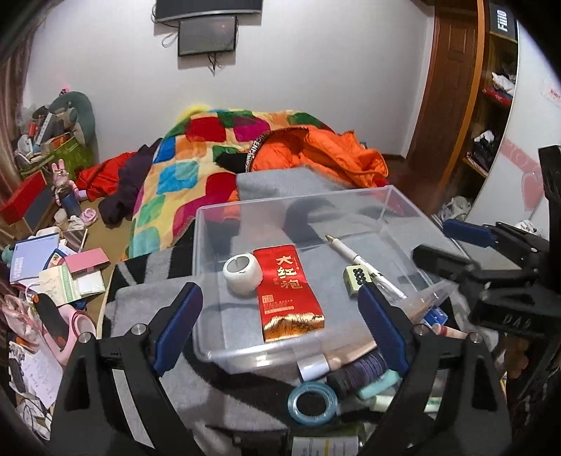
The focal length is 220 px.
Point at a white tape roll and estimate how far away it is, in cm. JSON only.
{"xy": [242, 271], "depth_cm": 20.6}
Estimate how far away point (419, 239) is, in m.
0.230
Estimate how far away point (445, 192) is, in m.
1.161
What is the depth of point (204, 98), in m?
1.319
